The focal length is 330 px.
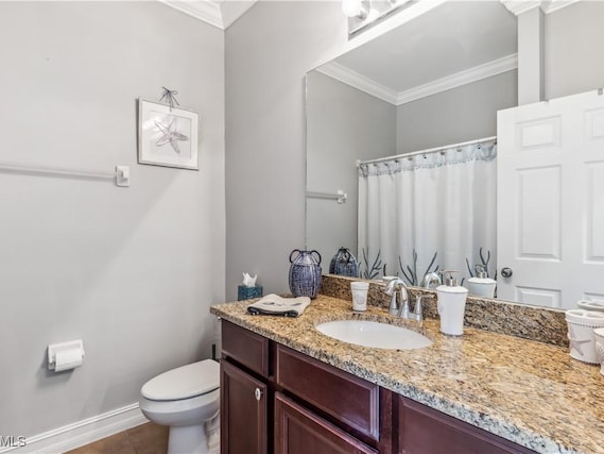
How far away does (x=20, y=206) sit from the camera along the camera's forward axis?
1648mm

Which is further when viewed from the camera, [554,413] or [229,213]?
[229,213]

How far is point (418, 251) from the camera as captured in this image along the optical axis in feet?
4.57

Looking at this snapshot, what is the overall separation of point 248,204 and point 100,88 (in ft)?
3.57

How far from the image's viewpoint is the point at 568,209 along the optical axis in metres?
1.01

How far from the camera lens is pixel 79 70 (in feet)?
5.96

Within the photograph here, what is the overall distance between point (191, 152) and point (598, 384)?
2217mm

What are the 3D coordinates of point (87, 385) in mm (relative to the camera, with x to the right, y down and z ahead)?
(-1221, 899, 1853)

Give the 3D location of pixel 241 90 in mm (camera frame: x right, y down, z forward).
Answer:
(-420, -936, 2277)

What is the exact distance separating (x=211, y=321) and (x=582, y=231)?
2.14m

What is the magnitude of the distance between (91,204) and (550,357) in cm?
215

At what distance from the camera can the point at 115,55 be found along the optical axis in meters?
1.94

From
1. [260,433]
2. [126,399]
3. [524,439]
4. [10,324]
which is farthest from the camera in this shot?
[126,399]

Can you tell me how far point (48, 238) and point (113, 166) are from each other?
52 cm

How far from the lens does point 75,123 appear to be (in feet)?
5.93

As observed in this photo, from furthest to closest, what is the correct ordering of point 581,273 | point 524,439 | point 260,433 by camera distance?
point 260,433, point 581,273, point 524,439

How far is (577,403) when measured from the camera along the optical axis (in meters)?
0.67

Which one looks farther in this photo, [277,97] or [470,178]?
[277,97]

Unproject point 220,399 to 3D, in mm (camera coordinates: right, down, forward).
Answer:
(-376, 787, 1511)

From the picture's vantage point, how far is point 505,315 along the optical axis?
1.10 m

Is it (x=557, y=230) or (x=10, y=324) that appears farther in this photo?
(x=10, y=324)

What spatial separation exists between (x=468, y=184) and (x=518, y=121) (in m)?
0.25

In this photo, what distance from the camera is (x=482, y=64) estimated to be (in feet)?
3.93
